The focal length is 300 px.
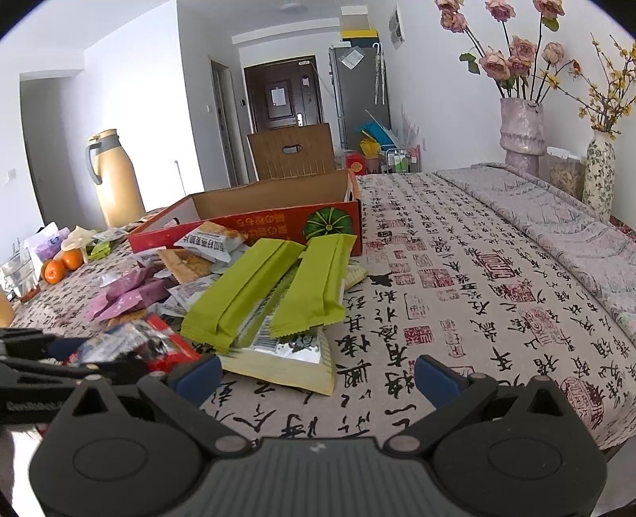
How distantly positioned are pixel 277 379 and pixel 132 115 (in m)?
3.40

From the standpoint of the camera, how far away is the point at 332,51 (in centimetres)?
235.8

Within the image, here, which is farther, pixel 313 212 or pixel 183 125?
pixel 183 125

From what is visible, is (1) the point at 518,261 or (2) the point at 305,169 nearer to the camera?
(1) the point at 518,261

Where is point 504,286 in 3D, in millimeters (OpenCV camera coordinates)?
(189, -1, 261)

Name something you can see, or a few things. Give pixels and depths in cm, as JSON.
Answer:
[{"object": "red cardboard box", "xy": [254, 222], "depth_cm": 33.7}]

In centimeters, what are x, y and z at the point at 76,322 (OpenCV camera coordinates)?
(-34.0, 4.9, 30.9)

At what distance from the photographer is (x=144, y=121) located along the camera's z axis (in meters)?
2.31

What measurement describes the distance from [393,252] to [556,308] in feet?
0.67

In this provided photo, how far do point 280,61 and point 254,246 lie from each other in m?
4.94

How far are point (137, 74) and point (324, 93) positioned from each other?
115.26 inches

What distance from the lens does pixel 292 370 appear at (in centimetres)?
19.5

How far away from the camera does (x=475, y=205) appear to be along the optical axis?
49.1cm

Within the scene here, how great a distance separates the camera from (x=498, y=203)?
1.486ft

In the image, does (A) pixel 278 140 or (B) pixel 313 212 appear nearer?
(B) pixel 313 212

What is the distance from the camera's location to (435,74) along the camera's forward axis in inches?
50.14

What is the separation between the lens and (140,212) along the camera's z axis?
0.76 metres

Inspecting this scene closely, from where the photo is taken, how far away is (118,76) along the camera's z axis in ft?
6.53
